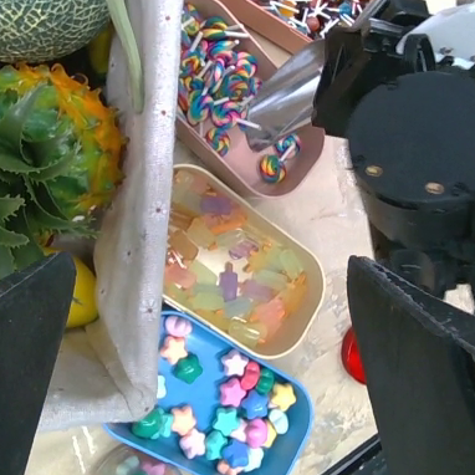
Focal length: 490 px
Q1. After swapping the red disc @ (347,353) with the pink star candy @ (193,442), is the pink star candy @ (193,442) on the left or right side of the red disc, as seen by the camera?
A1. right

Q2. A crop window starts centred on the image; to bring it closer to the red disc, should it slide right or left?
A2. right

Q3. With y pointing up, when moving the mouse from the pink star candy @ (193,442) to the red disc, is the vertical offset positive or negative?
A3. positive

